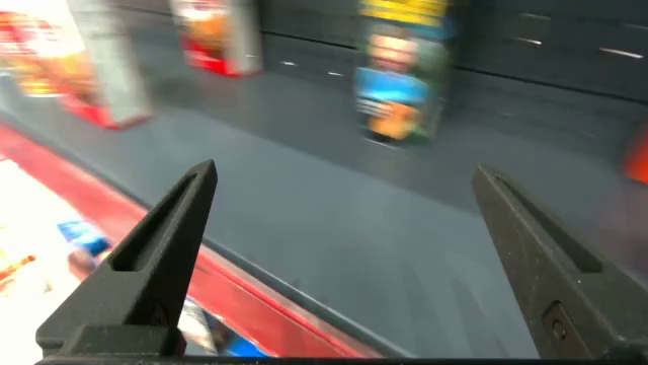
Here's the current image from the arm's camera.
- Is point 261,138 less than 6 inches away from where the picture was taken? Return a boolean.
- False
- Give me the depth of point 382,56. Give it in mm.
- 240 millimeters
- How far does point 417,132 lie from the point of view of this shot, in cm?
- 27.4 centimeters
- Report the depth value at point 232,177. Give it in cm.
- 24.9 centimeters
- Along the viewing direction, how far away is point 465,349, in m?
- 0.158 meters
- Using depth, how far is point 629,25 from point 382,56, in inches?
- 7.3 inches
